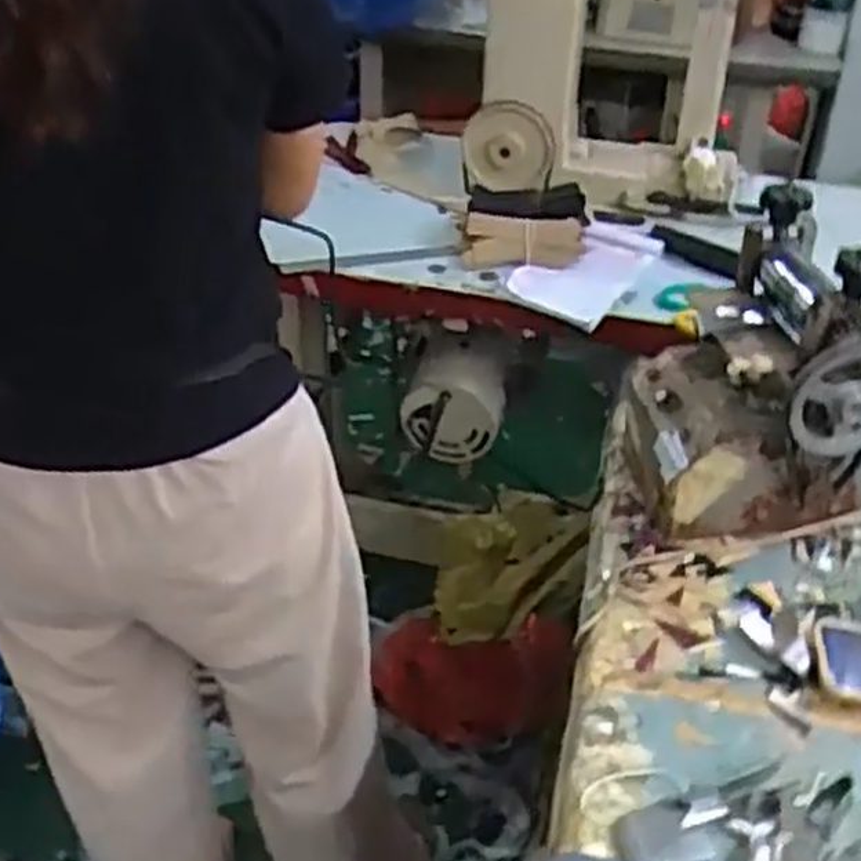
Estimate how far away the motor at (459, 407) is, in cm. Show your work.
Endpoints: (450, 333), (450, 465)
True span ≈ 17.8 cm
Apparent span = 465 − 333 = 132 px
Focal length ≈ 1060 px
Distance from the camera = focal length × true span ÷ apparent span = 1060 × 17.8 ÷ 132 = 142.9 cm
